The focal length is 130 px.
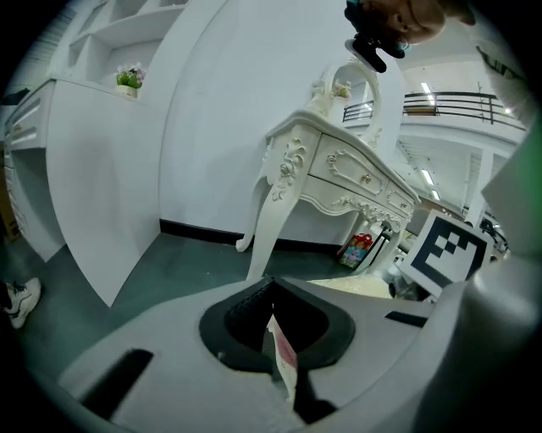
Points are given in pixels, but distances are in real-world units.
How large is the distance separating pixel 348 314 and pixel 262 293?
5.9 centimetres

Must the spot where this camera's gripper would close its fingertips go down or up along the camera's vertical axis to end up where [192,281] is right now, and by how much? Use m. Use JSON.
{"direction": "down", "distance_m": 0.275}

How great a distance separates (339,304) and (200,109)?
0.85 meters

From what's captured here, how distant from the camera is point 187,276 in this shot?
53.9 cm

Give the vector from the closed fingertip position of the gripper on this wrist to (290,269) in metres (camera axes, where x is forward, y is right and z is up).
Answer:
(0.711, 0.117, -0.320)

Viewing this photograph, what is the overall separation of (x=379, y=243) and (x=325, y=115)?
1176 mm

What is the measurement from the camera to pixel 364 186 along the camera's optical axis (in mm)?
379

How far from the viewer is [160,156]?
20.99 inches

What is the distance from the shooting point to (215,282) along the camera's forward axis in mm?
573

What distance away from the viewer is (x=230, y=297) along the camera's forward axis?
70mm

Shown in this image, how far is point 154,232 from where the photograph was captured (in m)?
0.63

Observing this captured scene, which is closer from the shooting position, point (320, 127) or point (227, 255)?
point (320, 127)

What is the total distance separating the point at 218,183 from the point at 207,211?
0.637 feet

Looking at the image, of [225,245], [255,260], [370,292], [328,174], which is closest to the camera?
[370,292]

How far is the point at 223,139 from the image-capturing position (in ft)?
1.96

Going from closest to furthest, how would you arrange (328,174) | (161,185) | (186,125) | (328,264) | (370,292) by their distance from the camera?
(370,292) < (328,174) < (186,125) < (161,185) < (328,264)

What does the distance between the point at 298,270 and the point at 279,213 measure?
25.28 inches

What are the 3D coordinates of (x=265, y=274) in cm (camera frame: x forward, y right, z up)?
(72.1, -3.7, -36.0)

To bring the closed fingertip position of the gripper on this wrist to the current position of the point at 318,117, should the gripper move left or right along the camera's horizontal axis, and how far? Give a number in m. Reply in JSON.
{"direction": "right", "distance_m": 0.105}

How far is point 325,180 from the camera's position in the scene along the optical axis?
33.8cm

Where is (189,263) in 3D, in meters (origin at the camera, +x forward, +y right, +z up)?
(0.607, -0.453, -0.270)

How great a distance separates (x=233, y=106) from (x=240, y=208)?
586 millimetres

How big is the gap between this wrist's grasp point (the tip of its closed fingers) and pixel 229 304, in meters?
0.06

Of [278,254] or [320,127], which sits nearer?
[320,127]

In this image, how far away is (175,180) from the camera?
61.9 cm

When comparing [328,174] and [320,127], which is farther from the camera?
[328,174]

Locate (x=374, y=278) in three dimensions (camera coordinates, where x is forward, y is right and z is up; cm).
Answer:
(27.5, 28.5, -17.8)
